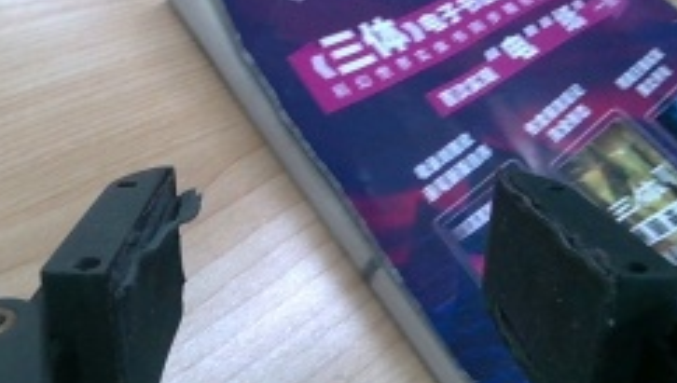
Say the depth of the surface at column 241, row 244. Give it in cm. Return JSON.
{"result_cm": 16.2}
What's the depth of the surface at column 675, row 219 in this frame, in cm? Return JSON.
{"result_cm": 18.4}
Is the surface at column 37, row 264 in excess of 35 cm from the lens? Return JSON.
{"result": false}
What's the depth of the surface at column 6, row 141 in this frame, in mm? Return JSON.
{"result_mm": 166}
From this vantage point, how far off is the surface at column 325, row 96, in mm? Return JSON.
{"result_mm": 182}
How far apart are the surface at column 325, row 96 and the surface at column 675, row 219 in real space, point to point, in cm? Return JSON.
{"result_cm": 10.9}
